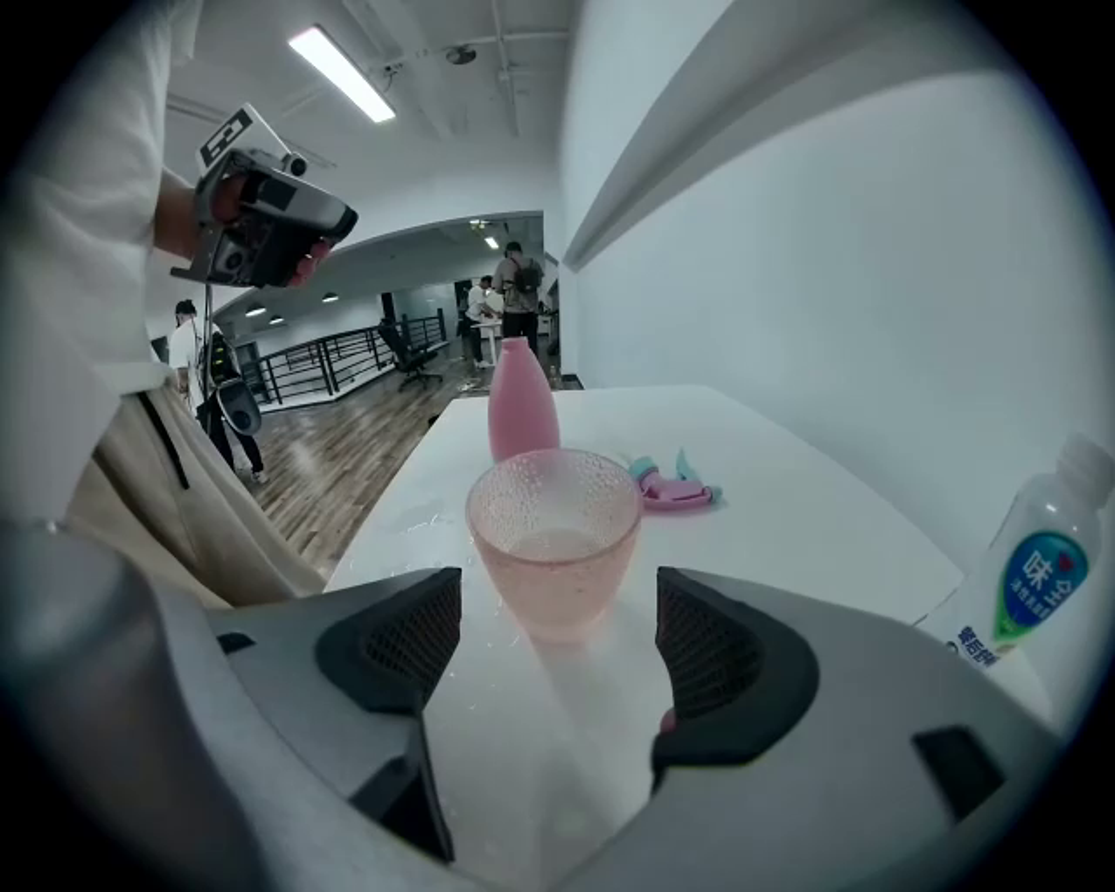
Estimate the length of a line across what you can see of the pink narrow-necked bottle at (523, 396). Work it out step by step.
True span: about 6.7 cm
Endpoints: (489, 400), (552, 394)
Span in the image = sqrt((552 - 489)^2 + (400 - 394)^2) = 63 px
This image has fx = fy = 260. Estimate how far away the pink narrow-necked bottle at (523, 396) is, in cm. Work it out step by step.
Distance from the camera = focal length * true span / span in the image = 260 * 6.7 / 63 = 27.7 cm
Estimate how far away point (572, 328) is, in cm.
320.3
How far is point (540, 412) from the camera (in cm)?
27.6
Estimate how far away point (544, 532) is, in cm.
15.9
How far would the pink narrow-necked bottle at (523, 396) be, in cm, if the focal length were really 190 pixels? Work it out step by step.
Distance from the camera = focal length * true span / span in the image = 190 * 6.7 / 63 = 20.2 cm
